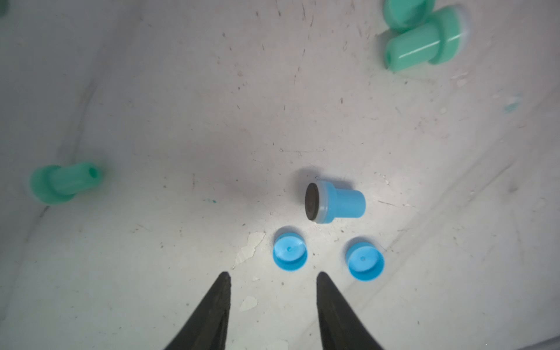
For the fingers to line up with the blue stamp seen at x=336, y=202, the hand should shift 3.9 cm to the right.
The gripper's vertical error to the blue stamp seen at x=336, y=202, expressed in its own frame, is 1.5 cm up.
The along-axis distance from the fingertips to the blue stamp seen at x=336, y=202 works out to 4.2 cm.
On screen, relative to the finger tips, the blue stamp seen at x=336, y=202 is higher.
